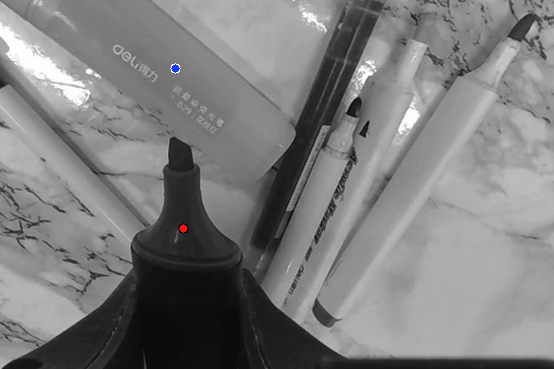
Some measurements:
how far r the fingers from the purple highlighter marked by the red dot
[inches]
2.0 in
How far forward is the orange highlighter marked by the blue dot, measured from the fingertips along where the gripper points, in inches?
1.1 in
